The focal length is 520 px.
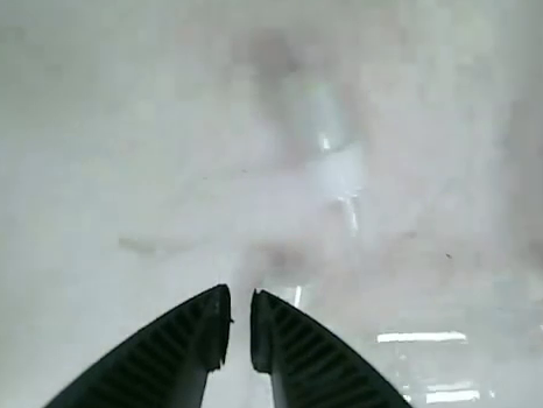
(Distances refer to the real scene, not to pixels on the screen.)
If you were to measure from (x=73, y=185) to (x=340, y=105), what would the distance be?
0.10 meters

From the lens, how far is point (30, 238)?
0.18 meters

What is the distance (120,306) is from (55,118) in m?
0.07

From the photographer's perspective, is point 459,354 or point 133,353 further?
point 459,354

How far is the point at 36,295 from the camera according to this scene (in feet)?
0.61

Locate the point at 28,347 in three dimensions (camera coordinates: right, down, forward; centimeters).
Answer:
(-8.9, 5.3, 18.9)

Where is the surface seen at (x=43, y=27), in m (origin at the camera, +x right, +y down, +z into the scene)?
(-0.072, -0.055, 0.165)

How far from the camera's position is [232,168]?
188mm

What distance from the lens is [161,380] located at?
0.316ft

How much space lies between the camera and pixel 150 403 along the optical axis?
3.54 inches

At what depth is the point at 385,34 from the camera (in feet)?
0.62

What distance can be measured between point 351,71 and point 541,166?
0.291 ft

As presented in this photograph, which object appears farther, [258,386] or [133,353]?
[258,386]

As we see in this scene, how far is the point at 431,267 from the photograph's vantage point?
0.701ft

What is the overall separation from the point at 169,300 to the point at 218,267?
22 mm

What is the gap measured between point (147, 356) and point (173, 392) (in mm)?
12

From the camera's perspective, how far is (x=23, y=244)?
0.18m

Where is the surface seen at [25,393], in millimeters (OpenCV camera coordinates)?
(-92, 71, 194)

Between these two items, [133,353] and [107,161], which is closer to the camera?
[133,353]

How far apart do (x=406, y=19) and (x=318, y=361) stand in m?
0.14

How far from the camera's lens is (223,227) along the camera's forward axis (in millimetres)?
192
